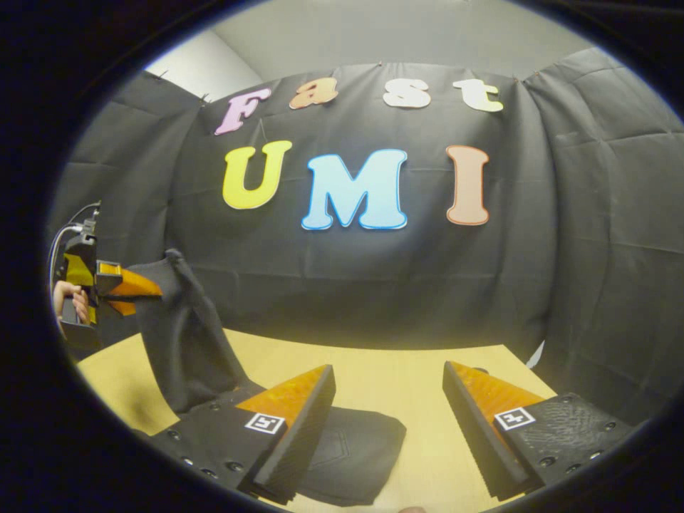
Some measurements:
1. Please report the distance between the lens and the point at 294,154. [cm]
The distance from the camera to the point at 294,154 is 73.8cm.
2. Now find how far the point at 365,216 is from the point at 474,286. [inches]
Taking depth into account, the point at 474,286 and the point at 365,216 are 17.0in apart.
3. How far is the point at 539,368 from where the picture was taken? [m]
The camera is separated from the point at 539,368 by 0.498m.
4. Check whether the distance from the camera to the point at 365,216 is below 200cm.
yep
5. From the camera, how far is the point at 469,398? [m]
Relative to the camera, the point at 469,398 sits at a depth of 0.075m.
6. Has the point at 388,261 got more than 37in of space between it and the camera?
nope
